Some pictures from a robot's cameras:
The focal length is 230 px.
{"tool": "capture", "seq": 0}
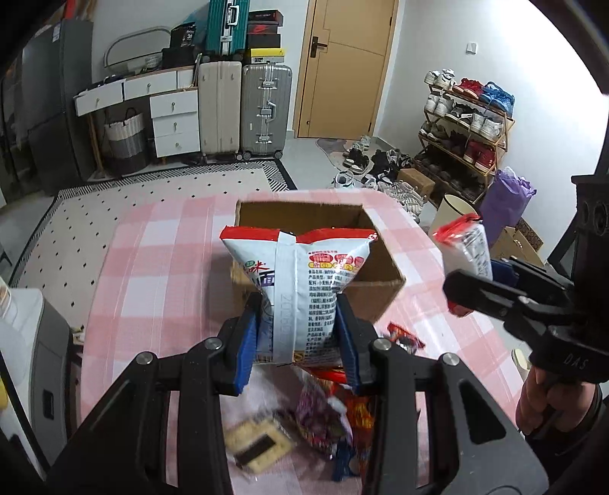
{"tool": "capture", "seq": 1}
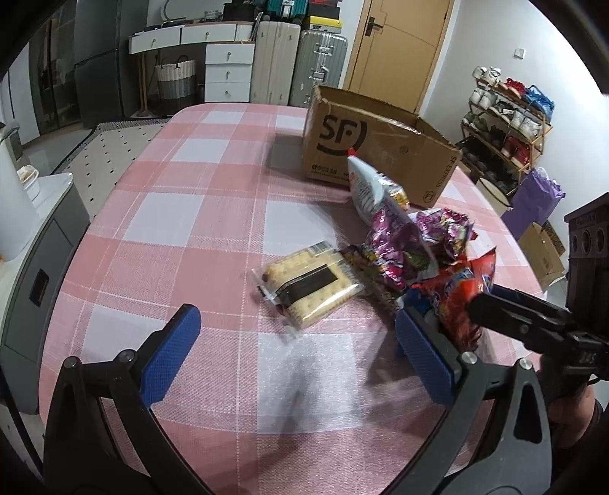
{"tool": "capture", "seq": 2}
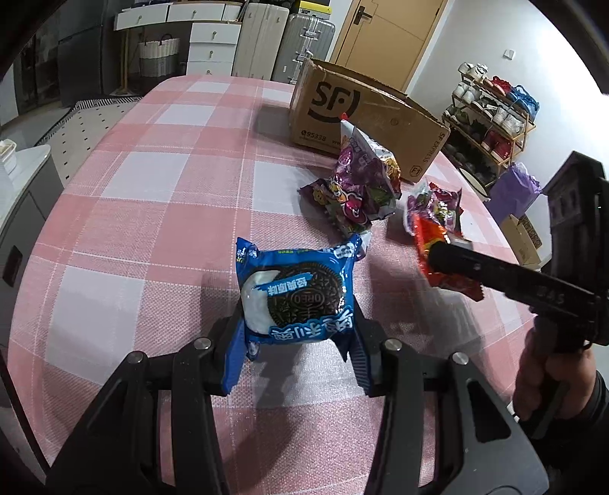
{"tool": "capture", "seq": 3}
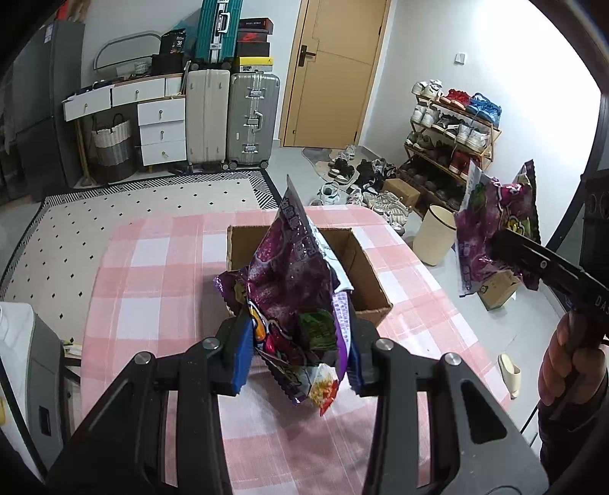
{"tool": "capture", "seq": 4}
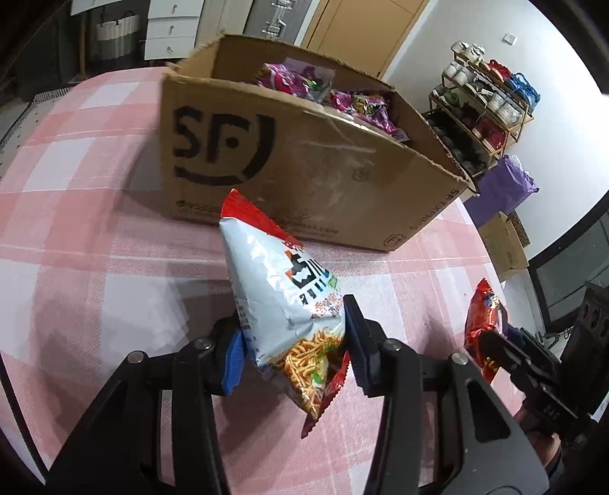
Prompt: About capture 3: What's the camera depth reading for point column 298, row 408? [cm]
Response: 24.7

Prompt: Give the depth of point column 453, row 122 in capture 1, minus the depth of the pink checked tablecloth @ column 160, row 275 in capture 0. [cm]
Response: 139.2

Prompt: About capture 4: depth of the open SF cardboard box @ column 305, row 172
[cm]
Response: 11.3

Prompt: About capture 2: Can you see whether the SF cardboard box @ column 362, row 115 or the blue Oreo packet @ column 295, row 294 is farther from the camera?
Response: SF cardboard box

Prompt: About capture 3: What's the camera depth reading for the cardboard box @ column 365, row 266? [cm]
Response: 33.1

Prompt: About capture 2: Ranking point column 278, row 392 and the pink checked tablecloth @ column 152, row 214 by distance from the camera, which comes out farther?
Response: pink checked tablecloth @ column 152, row 214

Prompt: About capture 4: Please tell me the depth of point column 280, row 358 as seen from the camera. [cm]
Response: 8.0

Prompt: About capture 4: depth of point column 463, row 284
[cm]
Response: 21.6

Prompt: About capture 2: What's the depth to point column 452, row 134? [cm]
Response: 147.9

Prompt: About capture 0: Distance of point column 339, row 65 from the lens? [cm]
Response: 182.1

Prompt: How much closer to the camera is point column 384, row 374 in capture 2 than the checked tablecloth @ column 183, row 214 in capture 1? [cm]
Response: 16.2

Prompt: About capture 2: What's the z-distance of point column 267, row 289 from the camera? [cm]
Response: 10.0

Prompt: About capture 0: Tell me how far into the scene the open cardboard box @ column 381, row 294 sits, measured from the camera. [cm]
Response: 25.8

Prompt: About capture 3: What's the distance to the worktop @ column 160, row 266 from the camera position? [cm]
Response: 38.1

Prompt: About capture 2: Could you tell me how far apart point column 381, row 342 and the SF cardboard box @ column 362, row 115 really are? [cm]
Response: 25.6

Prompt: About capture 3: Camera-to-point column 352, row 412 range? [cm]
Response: 24.8

